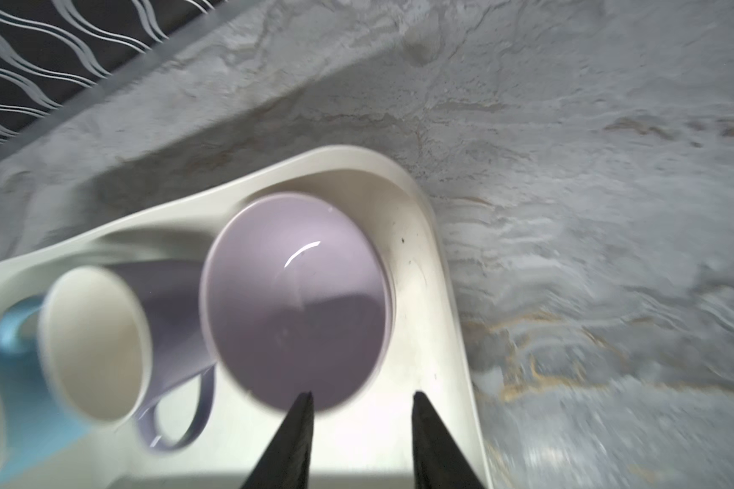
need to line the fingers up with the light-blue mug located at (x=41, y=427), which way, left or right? Pretty sure it's left.
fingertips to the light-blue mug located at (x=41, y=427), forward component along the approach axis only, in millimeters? Approx. 53 millimetres.
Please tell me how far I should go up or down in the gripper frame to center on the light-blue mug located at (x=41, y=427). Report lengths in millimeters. Jog 90 millimetres down.
